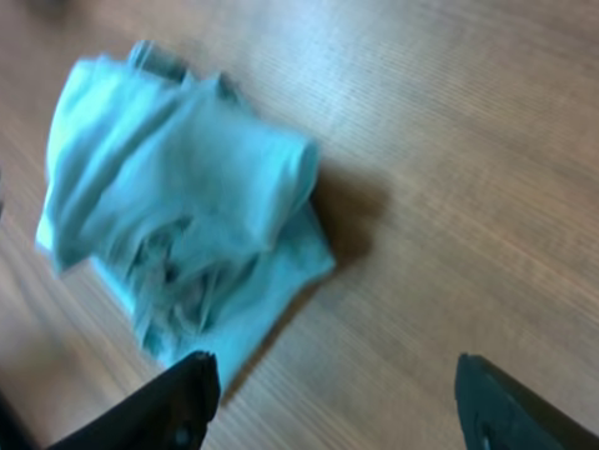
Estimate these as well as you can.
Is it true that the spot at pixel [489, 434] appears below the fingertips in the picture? yes
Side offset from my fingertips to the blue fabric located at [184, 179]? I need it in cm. left: 8.5 cm
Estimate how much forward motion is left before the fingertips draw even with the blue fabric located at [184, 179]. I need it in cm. about 14.0 cm
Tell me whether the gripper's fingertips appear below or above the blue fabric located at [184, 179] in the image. below
